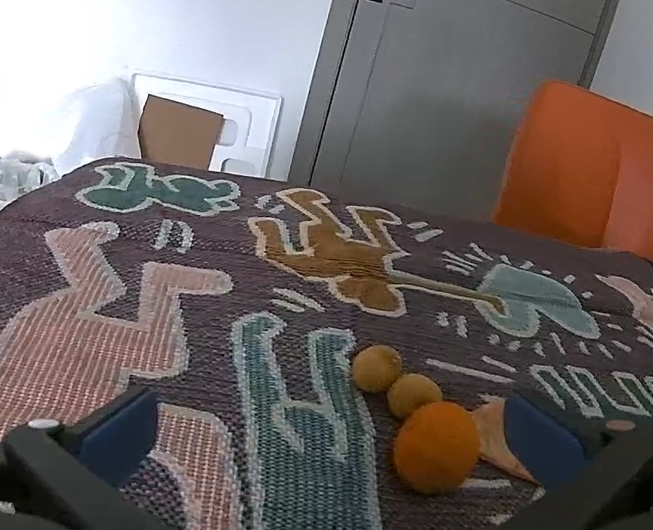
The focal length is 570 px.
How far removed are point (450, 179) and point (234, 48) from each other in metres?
0.807

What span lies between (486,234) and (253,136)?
1.247 meters

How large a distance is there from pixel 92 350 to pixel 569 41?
179.2 centimetres

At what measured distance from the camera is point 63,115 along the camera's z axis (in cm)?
145.2

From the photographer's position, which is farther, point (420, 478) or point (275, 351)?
point (275, 351)

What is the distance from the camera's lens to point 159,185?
456mm

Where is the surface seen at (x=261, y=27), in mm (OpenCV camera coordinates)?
(-191, -696, 1540)

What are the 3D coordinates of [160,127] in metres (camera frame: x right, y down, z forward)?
(-0.497, -0.412, 1.599)

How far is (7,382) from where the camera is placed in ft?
0.749

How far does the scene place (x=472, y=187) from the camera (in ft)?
6.002

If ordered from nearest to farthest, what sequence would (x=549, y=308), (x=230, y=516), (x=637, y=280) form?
(x=230, y=516)
(x=549, y=308)
(x=637, y=280)

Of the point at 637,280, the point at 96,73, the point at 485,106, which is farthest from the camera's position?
the point at 485,106

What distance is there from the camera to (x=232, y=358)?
0.954 ft

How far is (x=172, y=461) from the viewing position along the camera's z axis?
8.68 inches

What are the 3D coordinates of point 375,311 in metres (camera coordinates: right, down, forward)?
(0.032, 0.030, 0.365)

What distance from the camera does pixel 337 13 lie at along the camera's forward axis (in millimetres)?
1529

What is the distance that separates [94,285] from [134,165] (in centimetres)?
19.3

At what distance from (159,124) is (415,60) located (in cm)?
79.5

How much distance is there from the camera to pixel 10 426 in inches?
8.14

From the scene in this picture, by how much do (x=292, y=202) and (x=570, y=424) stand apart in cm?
39.0

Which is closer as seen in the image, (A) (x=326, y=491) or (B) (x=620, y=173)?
(A) (x=326, y=491)

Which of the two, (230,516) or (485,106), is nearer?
(230,516)

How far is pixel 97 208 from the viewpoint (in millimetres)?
389
